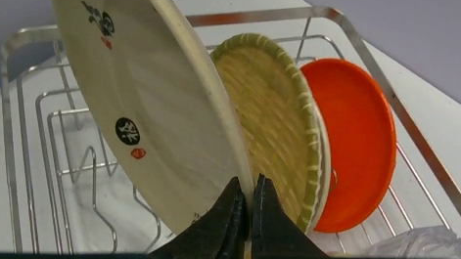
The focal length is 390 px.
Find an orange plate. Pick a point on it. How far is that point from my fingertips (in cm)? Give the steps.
Where the fingertips would meet: at (251, 187), depth ~ 14.9 cm
Orange plate: at (349, 98), depth ~ 32.2 cm
Ahead = object depth - fingertip depth = 32.2 - 14.9 = 17.3 cm
Right of the fingertips ~ 7.6 cm
Down from the fingertips ~ -5.3 cm
Distance = sqrt(ahead**2 + right**2 + down**2) = sqrt(17.3**2 + 7.6**2 + (-5.3)**2) = 19.6 cm
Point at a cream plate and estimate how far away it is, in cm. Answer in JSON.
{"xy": [154, 93], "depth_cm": 18.7}
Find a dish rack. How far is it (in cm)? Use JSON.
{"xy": [79, 204], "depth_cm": 33.9}
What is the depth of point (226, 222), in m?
0.10
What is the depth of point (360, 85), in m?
0.31
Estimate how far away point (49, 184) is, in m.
0.34
